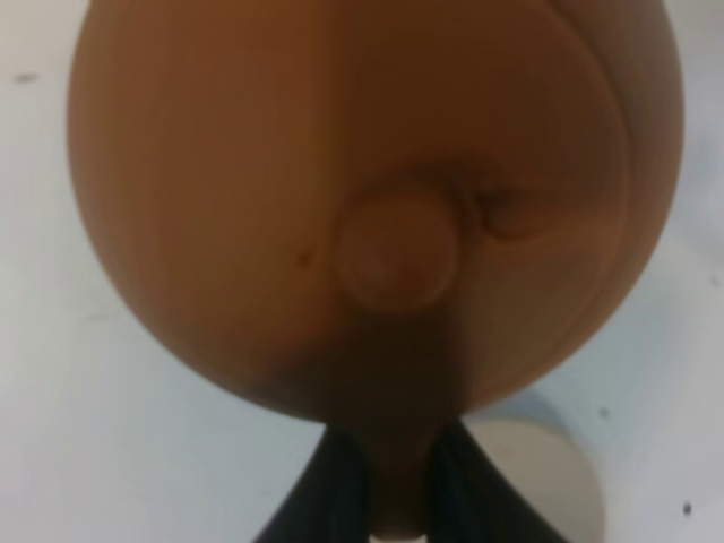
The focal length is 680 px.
(1) the depth at the surface at <88, 355> in cm? Tell me briefly.
Solution: Maybe 23.5 centimeters.
(2) Say the depth of the surface at <691, 465>. Use cm. Tell me briefly.
Solution: I'd estimate 30.1 centimeters.
(3) how far past the surface at <318, 522> is the surface at <49, 476>, depth-wise
Use cm. Tell me briefly.
Solution: It's 15.5 centimeters farther away.
